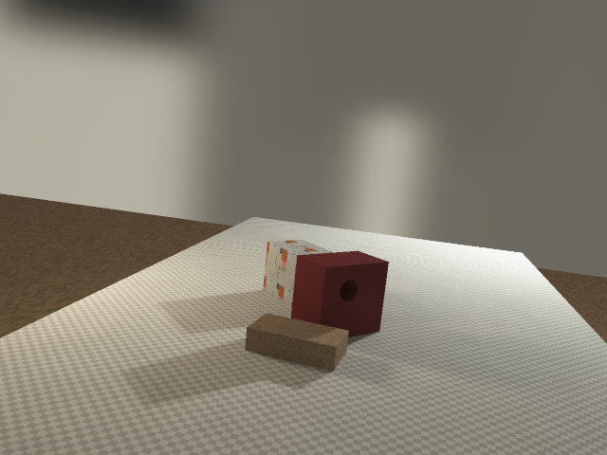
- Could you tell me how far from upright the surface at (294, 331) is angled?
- ~90°
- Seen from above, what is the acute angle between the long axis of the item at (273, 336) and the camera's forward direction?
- ~72°
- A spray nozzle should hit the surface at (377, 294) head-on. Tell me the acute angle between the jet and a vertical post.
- ~90°
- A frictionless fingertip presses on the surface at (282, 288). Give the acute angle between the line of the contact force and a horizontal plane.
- ~0°
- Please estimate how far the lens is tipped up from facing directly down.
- ~80°
